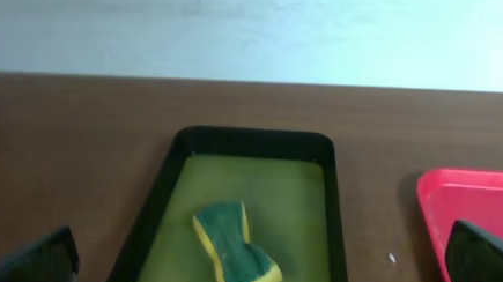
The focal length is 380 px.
1. How far does the TCP still need to travel forward to reach the level of the green-and-yellow sponge?
[1] 9.6 inches
[2] 5.9 inches
[3] 15.7 inches
[4] 25.7 inches
[2] 5.9 inches
2. the move, not forward, that aims the claw at the green-and-yellow sponge?
[1] left: 0.6 inches / up: 7.3 inches
[2] left: 0.6 inches / down: 7.3 inches
[2] left: 0.6 inches / down: 7.3 inches
